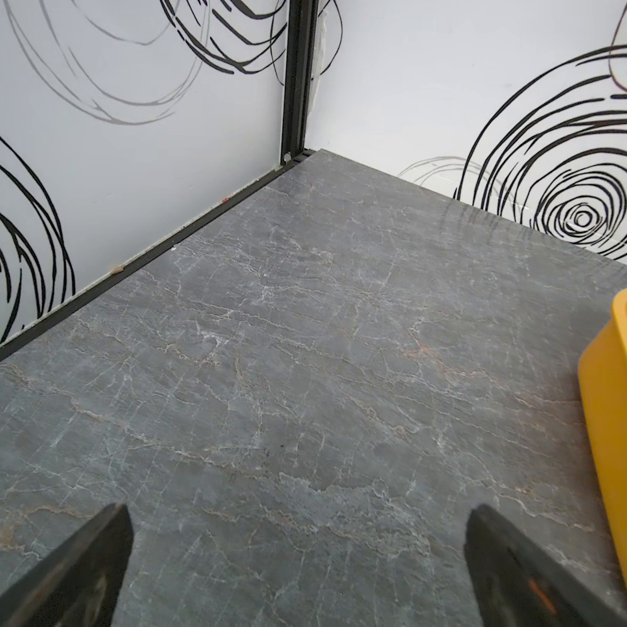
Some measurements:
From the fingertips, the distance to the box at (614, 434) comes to 24.6 cm.
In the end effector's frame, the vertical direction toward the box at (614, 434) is down.
